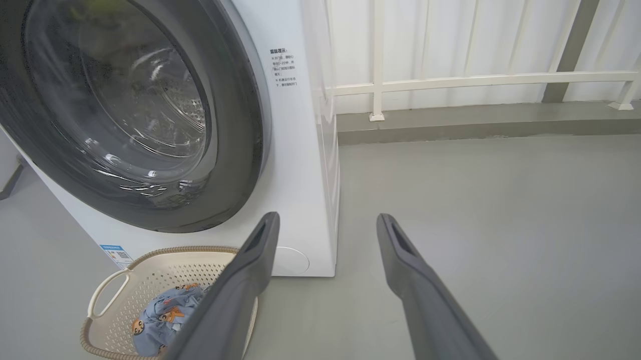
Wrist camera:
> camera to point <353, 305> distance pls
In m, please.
Around 0.521 m.
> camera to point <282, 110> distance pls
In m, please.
Around 0.354 m.
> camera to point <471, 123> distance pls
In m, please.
Around 1.065 m.
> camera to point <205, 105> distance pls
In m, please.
Around 0.339 m.
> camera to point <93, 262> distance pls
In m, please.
Around 0.720 m.
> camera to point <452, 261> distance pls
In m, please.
Around 0.581 m.
